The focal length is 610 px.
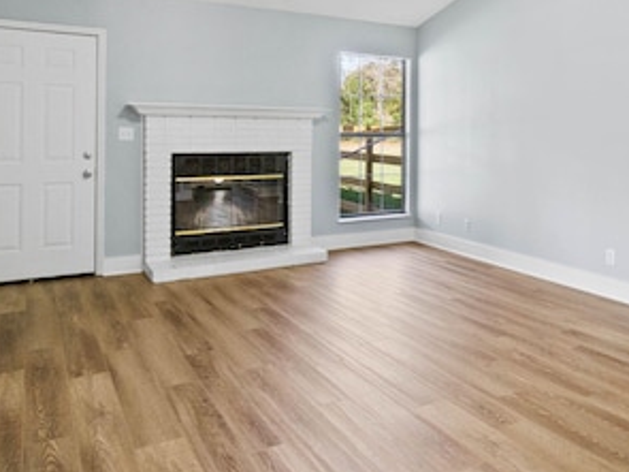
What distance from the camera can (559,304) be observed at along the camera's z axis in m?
4.37

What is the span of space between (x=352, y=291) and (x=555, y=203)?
1.85m

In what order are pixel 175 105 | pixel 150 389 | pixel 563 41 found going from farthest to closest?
pixel 175 105
pixel 563 41
pixel 150 389

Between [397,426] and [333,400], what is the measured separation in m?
0.40

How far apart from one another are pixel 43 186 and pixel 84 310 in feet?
4.60

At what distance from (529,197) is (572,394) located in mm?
2673

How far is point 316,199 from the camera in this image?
6703 mm

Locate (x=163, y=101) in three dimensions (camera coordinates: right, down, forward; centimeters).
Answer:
(-134, -127, 599)

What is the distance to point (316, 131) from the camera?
661cm

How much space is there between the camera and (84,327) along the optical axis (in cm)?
448

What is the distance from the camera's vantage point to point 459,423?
2.72 metres

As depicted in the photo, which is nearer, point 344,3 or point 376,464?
point 376,464

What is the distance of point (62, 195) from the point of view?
5.79 metres

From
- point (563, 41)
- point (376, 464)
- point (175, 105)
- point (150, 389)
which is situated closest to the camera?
point (376, 464)

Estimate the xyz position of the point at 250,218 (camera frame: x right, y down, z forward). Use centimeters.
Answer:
(-57, -19, 627)

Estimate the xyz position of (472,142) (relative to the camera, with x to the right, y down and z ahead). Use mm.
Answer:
(1603, -946, 5979)

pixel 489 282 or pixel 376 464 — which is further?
pixel 489 282

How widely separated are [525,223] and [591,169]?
953mm

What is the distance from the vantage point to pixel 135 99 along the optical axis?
19.3ft

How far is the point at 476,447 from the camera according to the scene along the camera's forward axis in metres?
2.52

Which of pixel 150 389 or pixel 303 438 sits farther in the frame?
pixel 150 389

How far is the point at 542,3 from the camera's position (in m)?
4.84

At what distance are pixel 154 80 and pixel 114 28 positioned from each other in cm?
54
